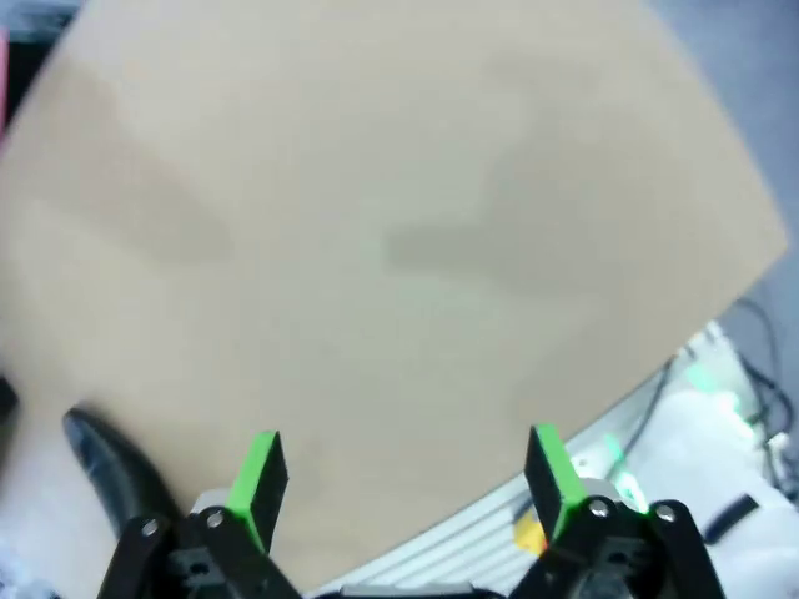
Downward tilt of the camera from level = 73 degrees
